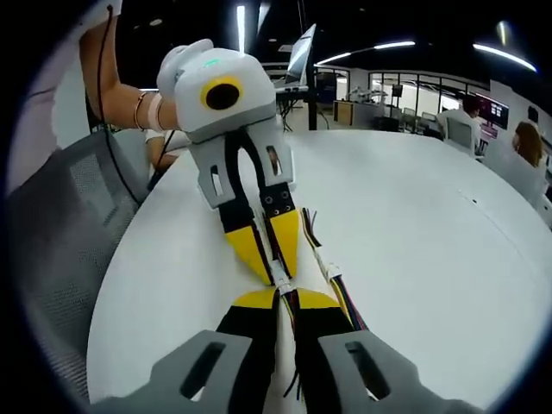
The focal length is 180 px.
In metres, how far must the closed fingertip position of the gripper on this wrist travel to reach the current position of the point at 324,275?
0.024

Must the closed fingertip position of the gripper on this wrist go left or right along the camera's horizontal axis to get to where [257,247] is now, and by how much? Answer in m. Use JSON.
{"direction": "left", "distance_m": 0.030}

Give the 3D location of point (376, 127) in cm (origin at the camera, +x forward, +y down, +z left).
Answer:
(426.2, -232.5, -261.1)

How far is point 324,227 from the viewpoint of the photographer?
185 mm

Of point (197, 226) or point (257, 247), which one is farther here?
point (197, 226)

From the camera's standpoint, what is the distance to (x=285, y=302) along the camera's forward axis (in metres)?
0.120

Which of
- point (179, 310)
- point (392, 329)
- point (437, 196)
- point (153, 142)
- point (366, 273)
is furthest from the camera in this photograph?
point (153, 142)

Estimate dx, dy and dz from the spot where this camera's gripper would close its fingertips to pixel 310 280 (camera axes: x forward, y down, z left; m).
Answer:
(0.007, 0.000, -0.010)

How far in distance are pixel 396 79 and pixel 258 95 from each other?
6862mm

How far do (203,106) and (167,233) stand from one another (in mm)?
156

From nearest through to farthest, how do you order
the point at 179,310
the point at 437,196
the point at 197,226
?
the point at 179,310, the point at 197,226, the point at 437,196

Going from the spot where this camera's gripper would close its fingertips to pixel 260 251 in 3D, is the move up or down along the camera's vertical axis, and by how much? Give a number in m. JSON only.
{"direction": "up", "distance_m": 0.025}

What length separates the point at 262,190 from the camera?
5.33 inches

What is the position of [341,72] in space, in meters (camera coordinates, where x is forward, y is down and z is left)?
(4.685, -4.726, -2.005)

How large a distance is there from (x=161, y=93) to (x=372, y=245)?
0.227 metres

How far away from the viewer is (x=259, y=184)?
14.3 centimetres

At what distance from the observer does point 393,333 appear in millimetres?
88

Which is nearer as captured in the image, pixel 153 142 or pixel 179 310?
pixel 179 310

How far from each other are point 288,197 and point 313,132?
0.497 m

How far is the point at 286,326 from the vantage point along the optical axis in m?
0.105

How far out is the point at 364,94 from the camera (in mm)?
4176

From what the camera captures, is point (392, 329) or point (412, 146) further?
point (412, 146)

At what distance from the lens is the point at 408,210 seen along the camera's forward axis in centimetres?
19.7

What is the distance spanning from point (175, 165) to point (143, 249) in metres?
0.299

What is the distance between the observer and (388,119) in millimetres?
3759

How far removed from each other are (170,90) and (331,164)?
28.5 cm

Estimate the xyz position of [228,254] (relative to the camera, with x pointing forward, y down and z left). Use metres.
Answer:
(0.160, 0.042, 0.050)
